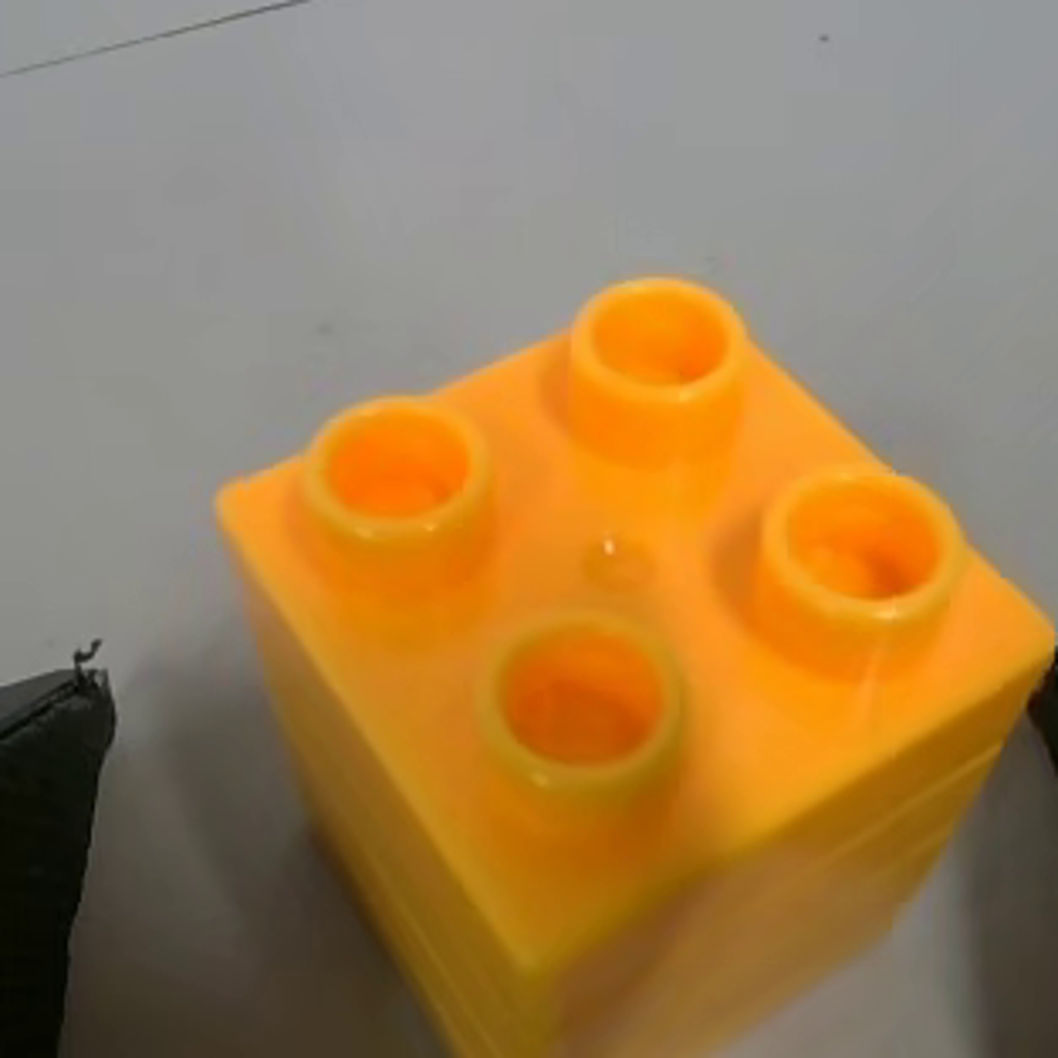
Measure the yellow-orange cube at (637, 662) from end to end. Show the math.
Real span ~ 4.3 cm
Edge pixels: (460, 383), (830, 965)
Span in the image = sqrt((830 - 460)**2 + (965 - 383)**2) = 690 px
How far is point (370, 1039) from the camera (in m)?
0.09
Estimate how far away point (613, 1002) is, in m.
0.07
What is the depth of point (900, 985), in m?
0.09
